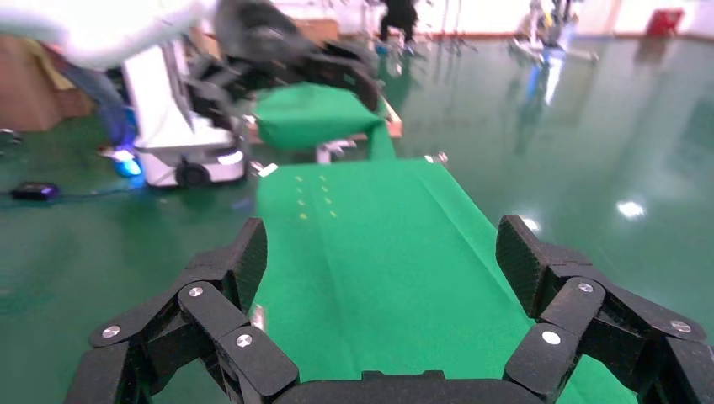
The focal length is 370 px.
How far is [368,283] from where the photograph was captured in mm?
726

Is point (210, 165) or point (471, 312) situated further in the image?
point (210, 165)

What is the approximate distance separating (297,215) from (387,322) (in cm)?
38.2

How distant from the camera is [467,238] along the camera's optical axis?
0.82 metres

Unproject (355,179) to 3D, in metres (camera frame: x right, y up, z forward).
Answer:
(-0.011, 0.075, 1.046)

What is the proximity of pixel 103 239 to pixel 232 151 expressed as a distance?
0.67m

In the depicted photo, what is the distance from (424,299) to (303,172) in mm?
563

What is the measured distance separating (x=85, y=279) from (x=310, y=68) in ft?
4.82

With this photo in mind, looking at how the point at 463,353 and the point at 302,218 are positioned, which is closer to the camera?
the point at 463,353

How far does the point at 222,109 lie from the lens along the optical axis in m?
0.24

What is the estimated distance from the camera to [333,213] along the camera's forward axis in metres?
0.92

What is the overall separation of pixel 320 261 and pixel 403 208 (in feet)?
0.88

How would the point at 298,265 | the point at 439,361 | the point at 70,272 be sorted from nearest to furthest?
the point at 439,361, the point at 298,265, the point at 70,272

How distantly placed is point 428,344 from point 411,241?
26.0cm

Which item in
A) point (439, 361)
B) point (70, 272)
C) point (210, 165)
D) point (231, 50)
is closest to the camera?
point (231, 50)

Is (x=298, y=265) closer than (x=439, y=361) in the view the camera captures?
No

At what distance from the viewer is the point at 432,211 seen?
0.91m

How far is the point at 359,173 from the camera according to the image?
1.07m

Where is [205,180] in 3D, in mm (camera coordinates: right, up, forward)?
(-771, 128, 1829)

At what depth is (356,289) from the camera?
713 mm

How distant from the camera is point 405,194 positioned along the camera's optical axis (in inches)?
38.52

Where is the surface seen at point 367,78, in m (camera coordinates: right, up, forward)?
(0.006, 0.095, 0.273)

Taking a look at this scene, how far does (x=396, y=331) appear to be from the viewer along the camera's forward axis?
2.083 ft
